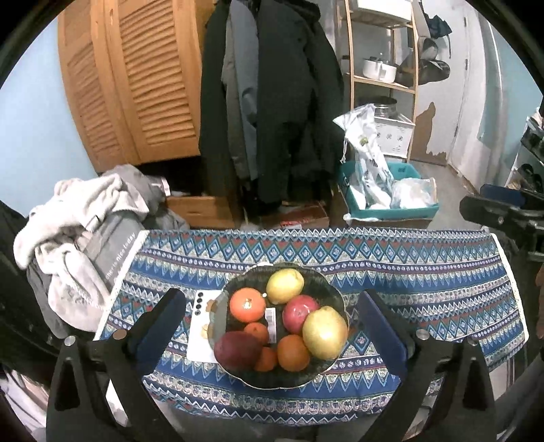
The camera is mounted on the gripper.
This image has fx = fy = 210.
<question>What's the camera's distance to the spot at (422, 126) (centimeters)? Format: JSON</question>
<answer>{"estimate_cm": 125.8}</answer>
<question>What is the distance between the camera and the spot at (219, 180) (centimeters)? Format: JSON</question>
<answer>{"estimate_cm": 69.0}</answer>
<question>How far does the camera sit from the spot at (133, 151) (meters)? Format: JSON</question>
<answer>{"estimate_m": 0.721}</answer>
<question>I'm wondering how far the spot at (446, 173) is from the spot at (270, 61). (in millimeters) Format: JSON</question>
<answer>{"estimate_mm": 1841}</answer>
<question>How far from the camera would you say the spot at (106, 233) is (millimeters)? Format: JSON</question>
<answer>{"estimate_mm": 420}</answer>
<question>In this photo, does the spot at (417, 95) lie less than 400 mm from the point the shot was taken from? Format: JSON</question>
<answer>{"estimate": false}</answer>
